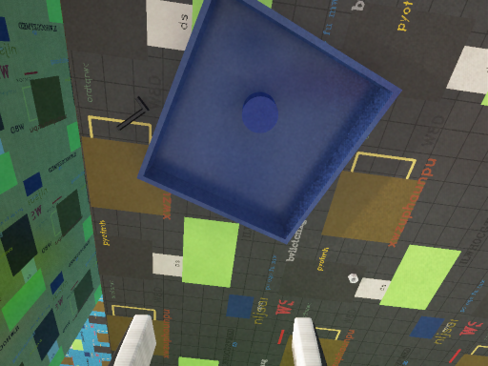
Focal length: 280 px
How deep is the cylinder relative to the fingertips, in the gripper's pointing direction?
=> It's 214 mm.
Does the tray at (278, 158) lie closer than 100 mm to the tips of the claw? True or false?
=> False.
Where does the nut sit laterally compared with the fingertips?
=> Close to 179 mm right.
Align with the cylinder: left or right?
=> Right, as far as I can tell.
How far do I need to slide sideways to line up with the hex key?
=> That's 122 mm left.
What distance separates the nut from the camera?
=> About 438 mm from the camera.
